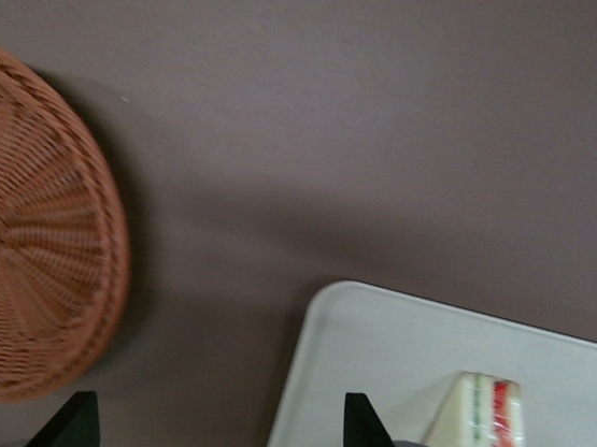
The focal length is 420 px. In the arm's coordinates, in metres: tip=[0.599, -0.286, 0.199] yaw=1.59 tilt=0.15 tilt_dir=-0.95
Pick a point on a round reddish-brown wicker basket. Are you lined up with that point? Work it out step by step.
Round reddish-brown wicker basket: pixel (19, 235)
Spot straight below the gripper: (268, 267)
Offset right in the picture ~ -0.212 m
Offset up in the picture ~ 0.028 m
Picture right, in the arm's axes = (cos(yaw), sin(yaw)) = (cos(1.59), sin(1.59)) = (-0.019, 1.000)
Picture up, in the arm's axes = (-sin(yaw), cos(yaw)) = (-1.000, -0.019)
Move = offset right * picture right + offset up * picture up = -0.212 * (-0.019, 1.000) + 0.028 * (-1.000, -0.019) = (-0.024, -0.213) m
Target = tip + move = (0.599, -0.286) + (-0.024, -0.213) = (0.575, -0.499) m
Distance to move = sqrt((-0.024)**2 + (-0.213)**2) = 0.214 m
Lined up (within 0.02 m)? 0.214 >= 0.02, so no
